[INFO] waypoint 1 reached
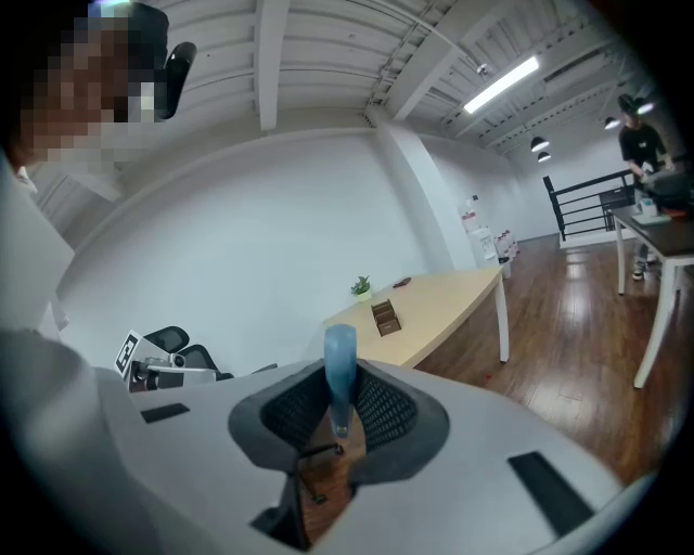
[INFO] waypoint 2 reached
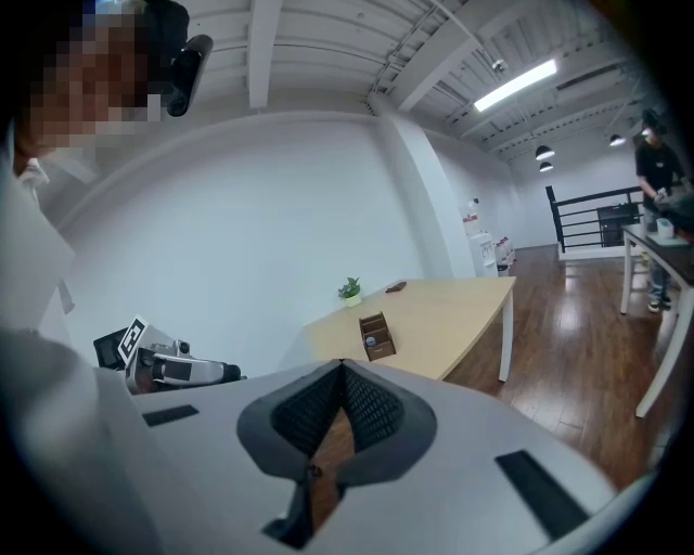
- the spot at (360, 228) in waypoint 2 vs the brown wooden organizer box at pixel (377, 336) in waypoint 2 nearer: the brown wooden organizer box at pixel (377, 336) in waypoint 2
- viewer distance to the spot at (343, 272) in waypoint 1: 139.5 centimeters
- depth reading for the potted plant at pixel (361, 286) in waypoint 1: 137.7 centimeters
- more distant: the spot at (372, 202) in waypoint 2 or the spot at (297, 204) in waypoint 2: the spot at (372, 202) in waypoint 2
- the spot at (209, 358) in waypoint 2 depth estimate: 92.1 centimeters
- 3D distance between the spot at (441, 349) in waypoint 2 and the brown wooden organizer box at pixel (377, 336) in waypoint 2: 21.0 centimeters
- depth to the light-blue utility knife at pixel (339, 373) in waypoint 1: 8.9 centimeters
